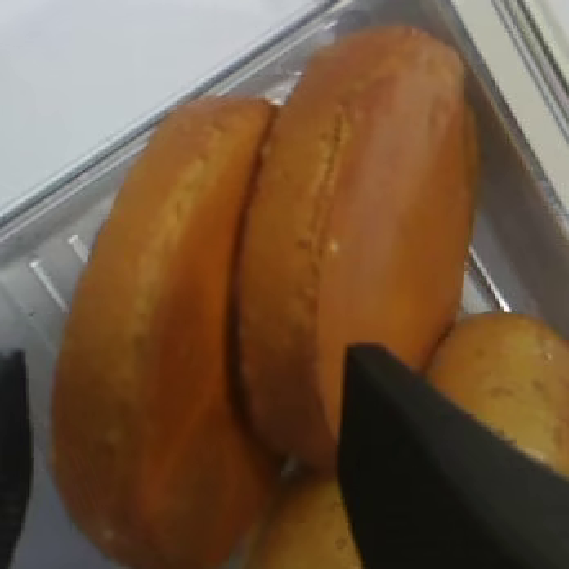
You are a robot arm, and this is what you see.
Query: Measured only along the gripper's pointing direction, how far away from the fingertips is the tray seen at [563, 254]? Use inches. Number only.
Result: 3.4
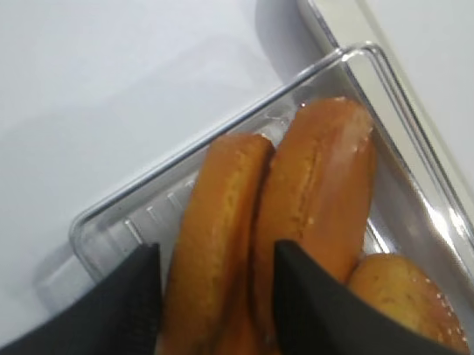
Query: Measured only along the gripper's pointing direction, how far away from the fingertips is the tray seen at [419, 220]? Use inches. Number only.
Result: 3.3
